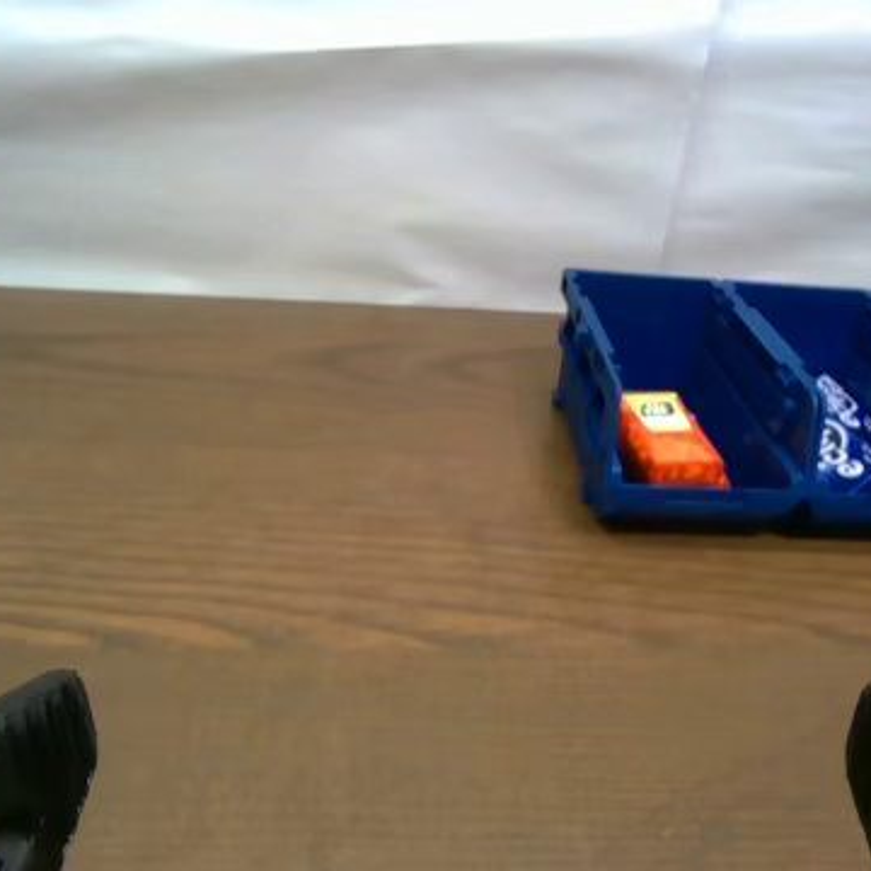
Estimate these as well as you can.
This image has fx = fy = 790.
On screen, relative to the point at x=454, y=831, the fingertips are higher.
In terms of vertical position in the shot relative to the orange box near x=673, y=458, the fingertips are further down.
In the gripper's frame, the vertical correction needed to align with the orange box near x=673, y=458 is 10.3 centimetres down.
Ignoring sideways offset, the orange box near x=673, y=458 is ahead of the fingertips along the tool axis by 26.8 centimetres.
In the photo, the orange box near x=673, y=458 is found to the right of the gripper.
